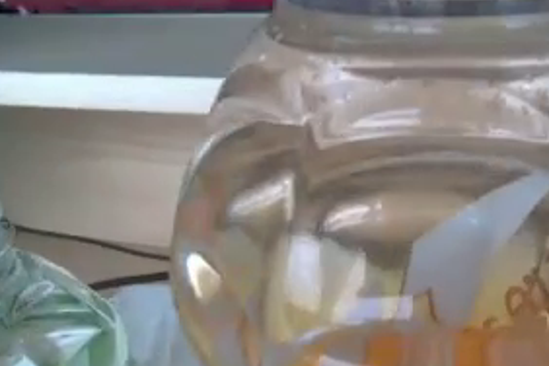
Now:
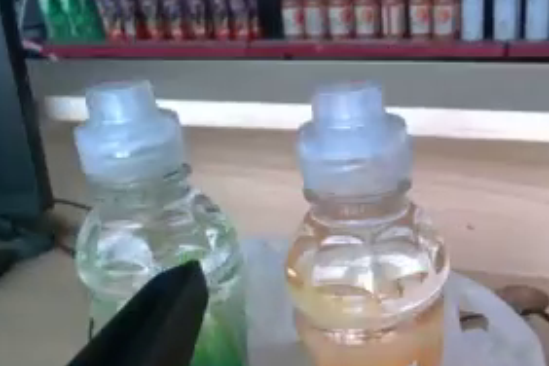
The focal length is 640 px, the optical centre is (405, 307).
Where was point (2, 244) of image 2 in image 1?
out of view
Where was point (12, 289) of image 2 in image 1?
out of view
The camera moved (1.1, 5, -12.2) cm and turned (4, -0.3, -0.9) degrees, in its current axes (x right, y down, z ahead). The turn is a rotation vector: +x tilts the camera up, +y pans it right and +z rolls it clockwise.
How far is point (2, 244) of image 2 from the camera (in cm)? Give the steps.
In image 1: out of view, so can't triangulate
Depth ≈ 65.9 cm
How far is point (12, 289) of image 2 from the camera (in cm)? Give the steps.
In image 1: out of view, so can't triangulate
Depth ≈ 59.6 cm
